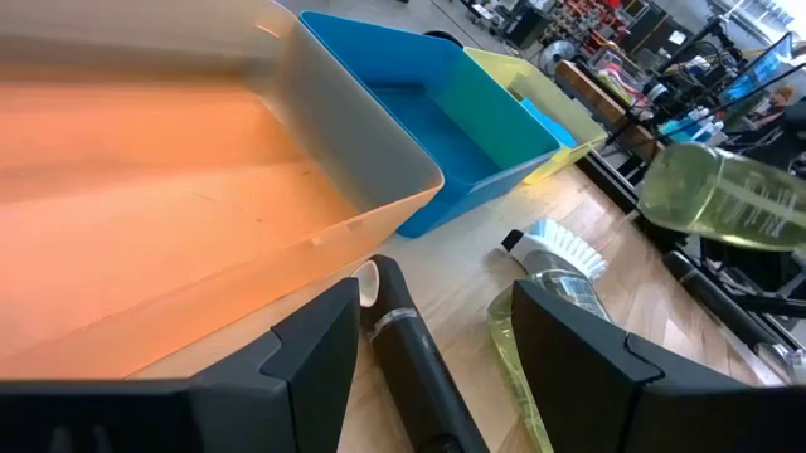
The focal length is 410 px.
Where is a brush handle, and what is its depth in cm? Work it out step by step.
Location: (409, 366)
Endpoints: (385, 376), (439, 350)
Size in pixels = sqrt((439 - 385)**2 + (376 - 350)**2) = 60 px
Physical size ~ 3.1 cm
Distance = focal length * physical size / size in pixels = 410 * 3.1 / 60 = 21.2 cm
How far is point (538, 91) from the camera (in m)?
0.69
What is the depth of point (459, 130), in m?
0.51
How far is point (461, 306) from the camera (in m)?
0.29
